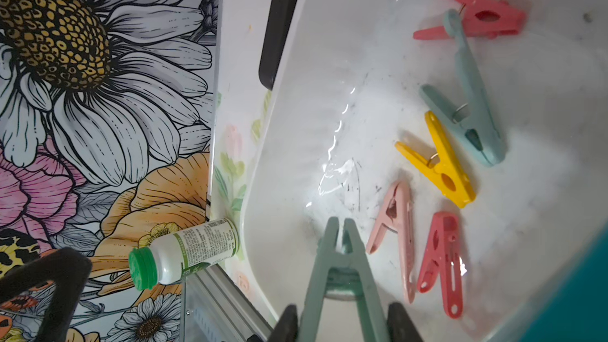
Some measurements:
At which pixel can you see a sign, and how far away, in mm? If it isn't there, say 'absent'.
absent
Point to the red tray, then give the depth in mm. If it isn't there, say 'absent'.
absent
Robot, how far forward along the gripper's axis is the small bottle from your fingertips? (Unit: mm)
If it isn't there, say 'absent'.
166 mm
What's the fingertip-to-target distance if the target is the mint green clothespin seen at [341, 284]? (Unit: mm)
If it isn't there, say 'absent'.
10 mm
